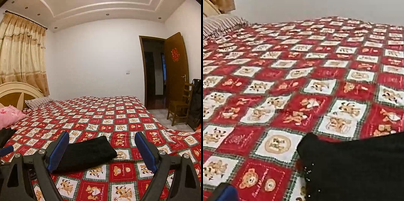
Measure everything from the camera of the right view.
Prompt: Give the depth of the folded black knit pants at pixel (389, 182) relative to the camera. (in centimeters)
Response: Looks like 29 centimeters.

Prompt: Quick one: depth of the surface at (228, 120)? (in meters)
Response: It's 0.54 meters away.

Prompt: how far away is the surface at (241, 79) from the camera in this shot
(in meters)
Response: 0.75 meters, roughly.

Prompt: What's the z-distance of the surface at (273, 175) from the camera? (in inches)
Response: 14 inches from the camera.

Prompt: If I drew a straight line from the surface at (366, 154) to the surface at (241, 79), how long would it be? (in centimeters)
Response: They're about 53 centimeters apart.

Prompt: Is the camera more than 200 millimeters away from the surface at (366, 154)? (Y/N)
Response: Y.

